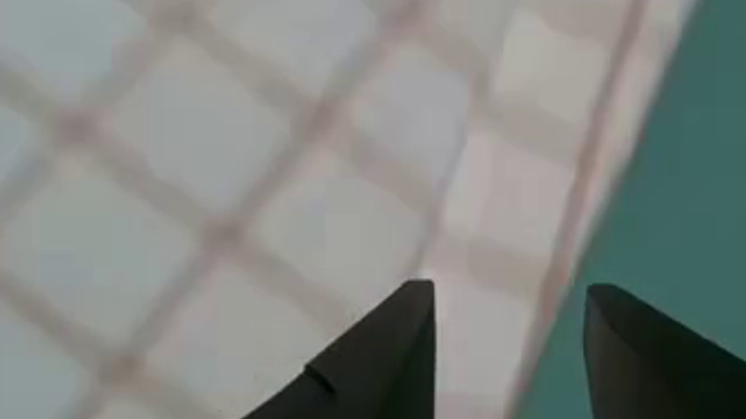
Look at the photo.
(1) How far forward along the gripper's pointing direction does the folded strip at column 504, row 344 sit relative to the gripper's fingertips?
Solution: 146 millimeters.
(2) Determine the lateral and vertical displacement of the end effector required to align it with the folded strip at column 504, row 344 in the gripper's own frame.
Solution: 13 millimeters to the right; 98 millimeters down.
